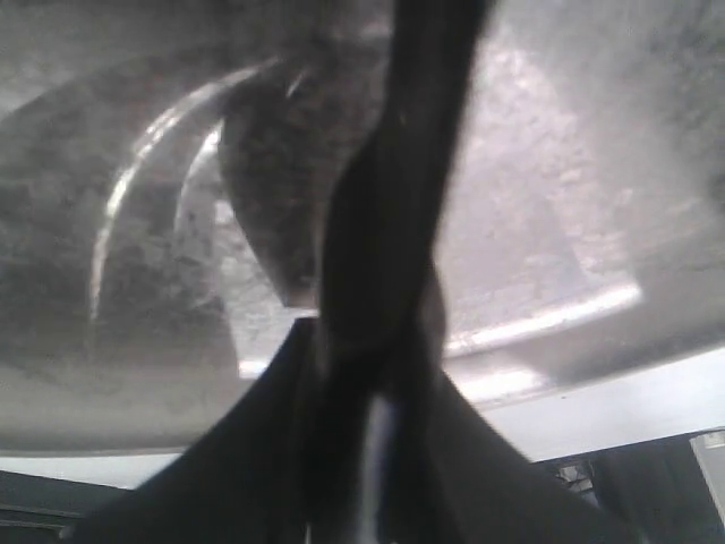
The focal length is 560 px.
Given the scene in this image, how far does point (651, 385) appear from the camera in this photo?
273mm

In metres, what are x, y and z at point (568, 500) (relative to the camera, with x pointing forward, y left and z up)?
(0.064, -0.023, -0.028)

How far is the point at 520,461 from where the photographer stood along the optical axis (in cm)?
7.1

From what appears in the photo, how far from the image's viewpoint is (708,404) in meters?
0.335

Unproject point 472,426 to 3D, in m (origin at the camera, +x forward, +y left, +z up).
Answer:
(0.079, -0.016, -0.025)

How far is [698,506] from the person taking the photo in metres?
2.767

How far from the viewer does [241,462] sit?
0.070m

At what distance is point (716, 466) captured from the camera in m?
2.517

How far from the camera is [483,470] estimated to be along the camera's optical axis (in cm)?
6.9

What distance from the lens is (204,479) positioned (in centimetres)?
6.6

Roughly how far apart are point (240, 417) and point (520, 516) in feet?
0.133

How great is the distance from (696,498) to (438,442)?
3.390 m

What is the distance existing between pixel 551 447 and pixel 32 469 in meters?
0.307

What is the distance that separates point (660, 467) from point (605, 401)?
315.9cm

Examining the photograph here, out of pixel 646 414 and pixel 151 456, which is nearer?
pixel 151 456

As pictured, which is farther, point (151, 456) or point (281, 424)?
point (151, 456)

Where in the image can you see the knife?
[397,204]

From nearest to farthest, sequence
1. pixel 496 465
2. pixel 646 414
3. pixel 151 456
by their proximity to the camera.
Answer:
1. pixel 496 465
2. pixel 151 456
3. pixel 646 414
